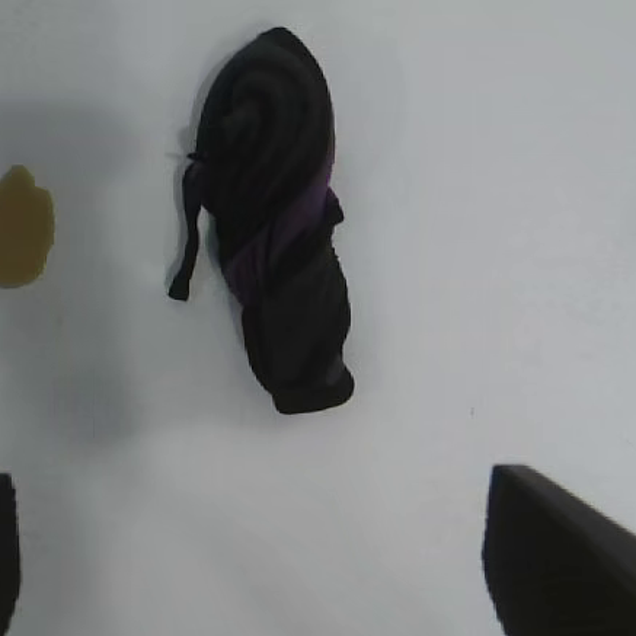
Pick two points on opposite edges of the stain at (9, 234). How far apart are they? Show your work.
True span ≈ 4.7 cm
Edge pixels: (9, 168), (9, 287)
Apparent span = 287 - 168 = 119 px
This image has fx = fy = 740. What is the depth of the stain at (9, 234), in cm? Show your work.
Depth = focal length × true span / apparent span = 740 × 4.7 / 119 = 29.2 cm
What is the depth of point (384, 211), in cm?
26.3
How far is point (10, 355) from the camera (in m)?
0.30
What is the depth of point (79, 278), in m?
0.29
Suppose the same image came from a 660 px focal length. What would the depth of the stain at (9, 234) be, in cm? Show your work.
Depth = focal length × true span / apparent span = 660 × 4.7 / 119 = 26.1 cm
